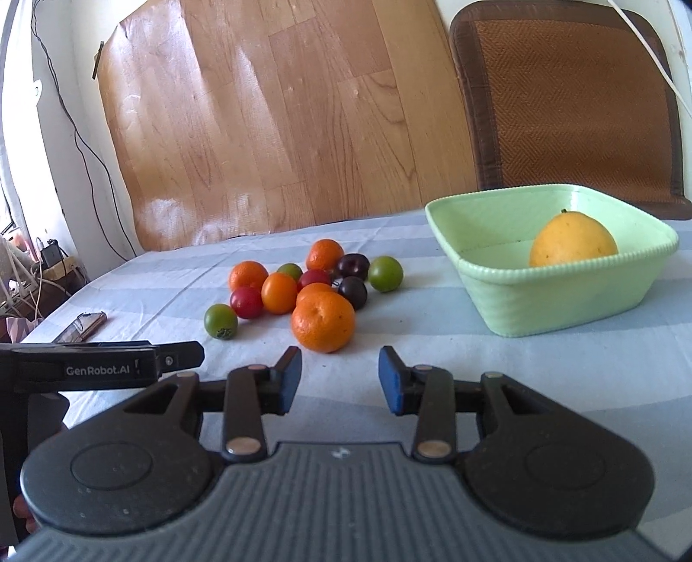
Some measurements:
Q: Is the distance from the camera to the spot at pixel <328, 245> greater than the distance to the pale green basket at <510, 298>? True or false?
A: true
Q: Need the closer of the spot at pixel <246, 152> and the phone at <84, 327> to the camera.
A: phone at <84, 327>
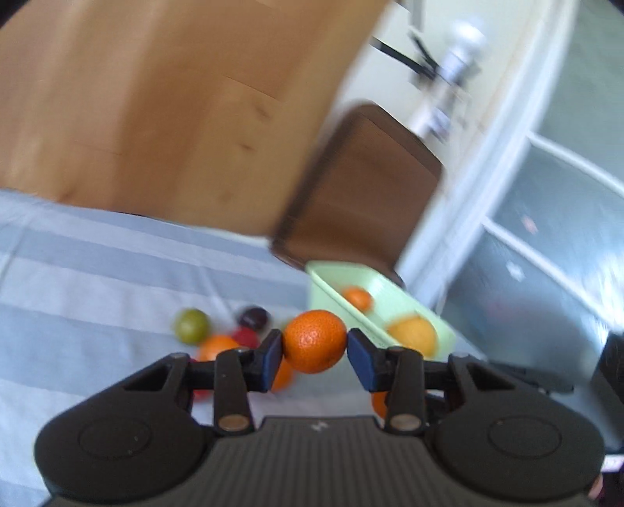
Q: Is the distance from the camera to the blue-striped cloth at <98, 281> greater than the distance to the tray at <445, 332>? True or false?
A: false
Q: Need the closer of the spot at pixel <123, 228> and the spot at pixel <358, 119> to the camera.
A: spot at pixel <123, 228>
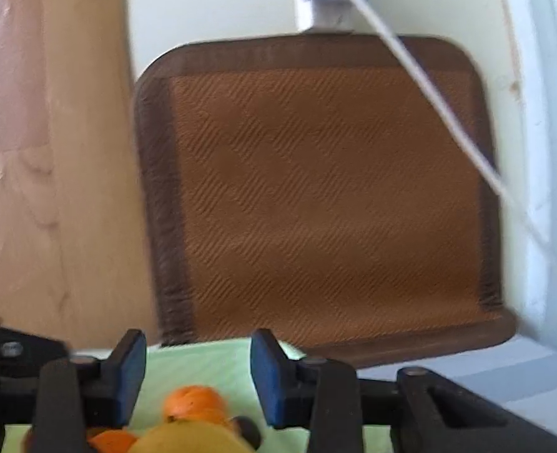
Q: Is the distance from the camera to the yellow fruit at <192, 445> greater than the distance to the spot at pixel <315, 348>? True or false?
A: false
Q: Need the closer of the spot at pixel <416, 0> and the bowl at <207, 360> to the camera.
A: bowl at <207, 360>
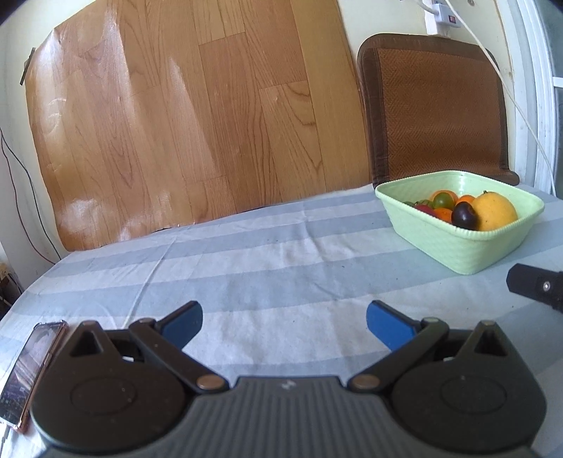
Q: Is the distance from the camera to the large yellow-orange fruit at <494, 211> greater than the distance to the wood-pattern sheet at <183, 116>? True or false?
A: false
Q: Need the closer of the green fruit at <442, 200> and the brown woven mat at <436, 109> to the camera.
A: green fruit
